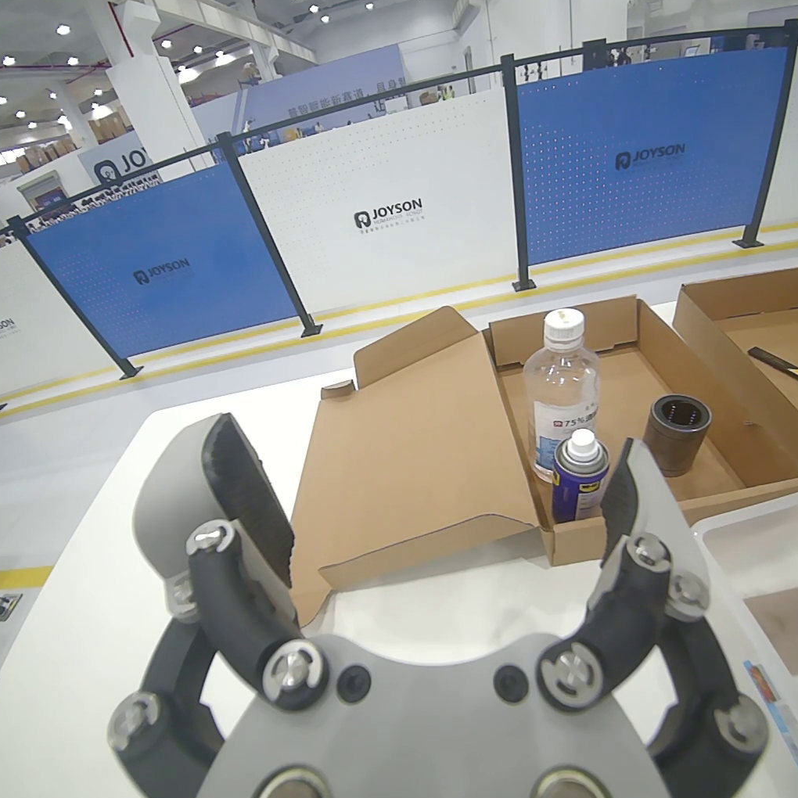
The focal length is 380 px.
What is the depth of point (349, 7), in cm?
199.5
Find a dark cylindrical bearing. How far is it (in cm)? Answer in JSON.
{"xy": [677, 424], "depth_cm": 36.0}
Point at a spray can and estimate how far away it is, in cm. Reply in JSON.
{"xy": [580, 458], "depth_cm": 29.3}
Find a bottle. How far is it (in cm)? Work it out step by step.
Position in the image: (562, 372)
Endpoints: (527, 396), (598, 393)
Apparent size = sqrt((598 - 527)^2 + (396 - 393)^2) = 71 px
True size: about 6.0 cm
Depth = focal length * true size / apparent size = 380 * 6.0 / 71 = 32.1 cm
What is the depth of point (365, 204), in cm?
210.4
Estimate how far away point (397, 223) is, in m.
2.183
